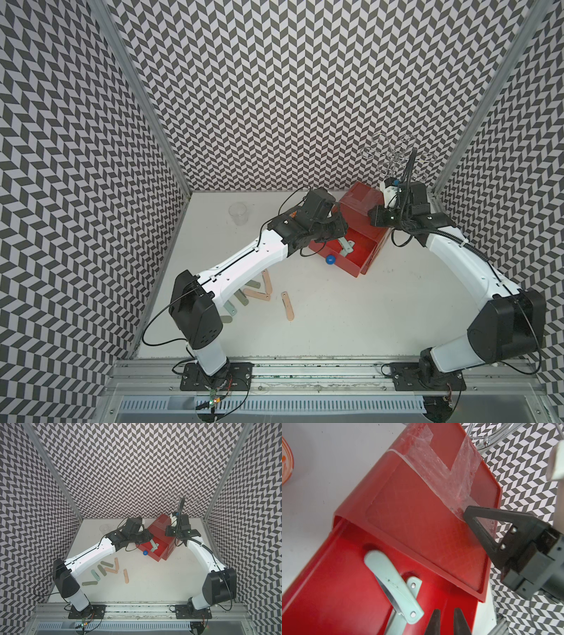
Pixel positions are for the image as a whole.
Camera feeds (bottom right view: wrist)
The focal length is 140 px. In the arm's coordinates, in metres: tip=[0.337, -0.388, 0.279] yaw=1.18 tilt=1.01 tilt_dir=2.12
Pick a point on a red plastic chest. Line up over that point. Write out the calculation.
Red plastic chest: at (423, 520)
Where the gripper would land: (380, 594)
Gap right in the picture ≈ 0.009 m
Gap up in the picture ≈ 0.071 m
Picture right, in the arm's axes = (cos(yaw), sin(yaw)) = (cos(1.18), sin(1.18)) = (0.381, 0.925)
Picture up, in the arm's axes = (-sin(yaw), cos(yaw)) = (-0.925, 0.381)
Move = gap right × picture right + gap up × picture up = 0.009 × (0.381, 0.925) + 0.071 × (-0.925, 0.381) = (-0.062, 0.035) m
Target = tip + move = (0.337, -0.388) + (-0.062, 0.035) = (0.275, -0.353) m
Length of the move = √((-0.062)² + 0.035²) = 0.071 m
Lined up before moving (within 0.02 m)? 0.071 ≥ 0.02, so no
